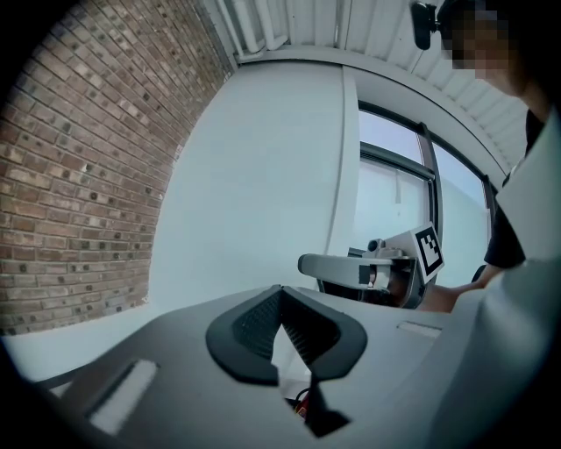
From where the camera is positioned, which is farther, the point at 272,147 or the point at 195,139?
the point at 195,139

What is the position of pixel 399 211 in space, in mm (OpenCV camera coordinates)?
(920, -72, 810)

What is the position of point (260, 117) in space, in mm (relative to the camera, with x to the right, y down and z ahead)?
(-119, -651, 704)

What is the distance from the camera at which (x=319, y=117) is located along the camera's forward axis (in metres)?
0.657

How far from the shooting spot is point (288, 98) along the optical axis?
70.9 cm

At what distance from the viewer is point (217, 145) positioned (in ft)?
2.341

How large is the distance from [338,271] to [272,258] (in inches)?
18.75

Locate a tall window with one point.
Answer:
(394, 202)

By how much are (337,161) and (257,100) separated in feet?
2.393

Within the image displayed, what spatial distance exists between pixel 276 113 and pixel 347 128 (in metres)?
0.440

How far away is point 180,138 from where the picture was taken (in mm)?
705

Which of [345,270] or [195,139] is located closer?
[345,270]

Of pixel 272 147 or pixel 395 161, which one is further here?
pixel 395 161

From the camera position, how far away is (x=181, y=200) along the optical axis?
2.280ft

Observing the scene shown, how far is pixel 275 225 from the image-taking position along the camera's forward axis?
60.0cm

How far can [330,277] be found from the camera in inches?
5.12

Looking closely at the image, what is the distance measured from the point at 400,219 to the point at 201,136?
1.578 m

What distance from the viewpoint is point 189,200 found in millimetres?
685
